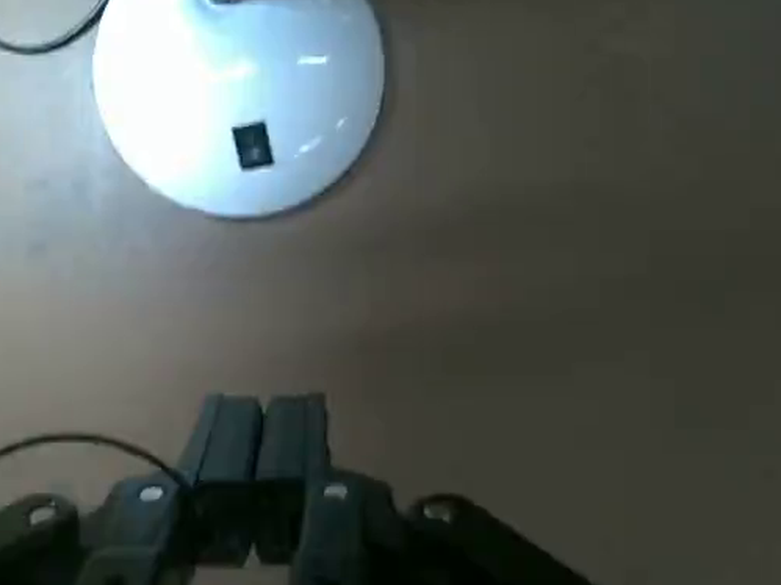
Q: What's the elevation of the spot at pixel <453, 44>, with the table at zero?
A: 0 mm
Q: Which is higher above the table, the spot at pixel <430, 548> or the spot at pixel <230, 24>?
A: the spot at pixel <430, 548>
